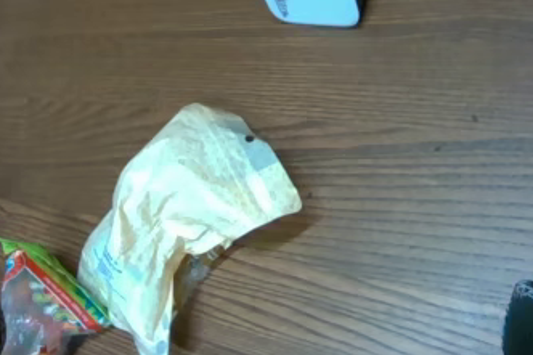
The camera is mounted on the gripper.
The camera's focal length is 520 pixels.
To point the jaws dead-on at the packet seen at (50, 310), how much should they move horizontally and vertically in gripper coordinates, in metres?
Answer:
Left: 0.166 metres, then down: 0.250 metres
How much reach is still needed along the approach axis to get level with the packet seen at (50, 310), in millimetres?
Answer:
Approximately 249 millimetres
